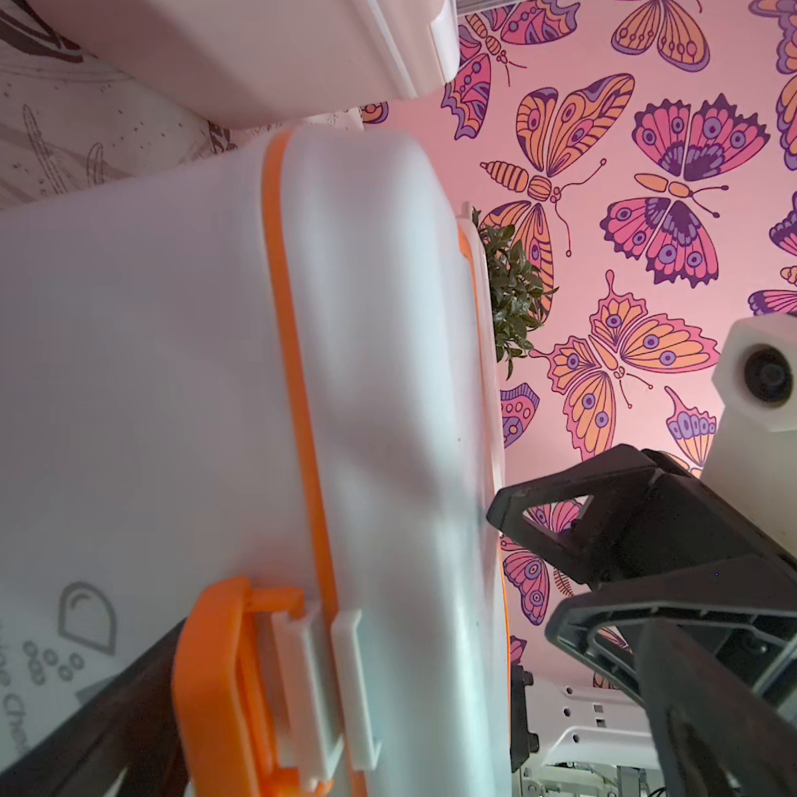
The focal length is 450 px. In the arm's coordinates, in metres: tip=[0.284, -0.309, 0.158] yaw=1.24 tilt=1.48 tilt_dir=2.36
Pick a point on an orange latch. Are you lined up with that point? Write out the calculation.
Orange latch: at (222, 689)
Spot straight below the gripper: (53, 658)
Gap right in the image ≈ -0.032 m (measured parallel to the ground, though from here the point appears right of the landing spot)
Gap up in the image ≈ -0.010 m
Image right, in the arm's axes = (cos(yaw), sin(yaw)) = (cos(1.24), sin(1.24)) = (0.325, 0.946)
Image up, in the arm's axes = (-sin(yaw), cos(yaw)) = (-0.946, 0.325)
Move = gap right * image right + gap up * image up = -0.032 * (0.325, 0.946) + (-0.010) * (-0.946, 0.325) = (-0.001, -0.034) m
Goal = tip + move = (0.284, -0.309) + (-0.001, -0.034) = (0.283, -0.343) m
Distance to move = sqrt((-0.001)^2 + (-0.034)^2) = 0.034 m
Lined up (within 0.02 m)? 0.034 >= 0.02, so no
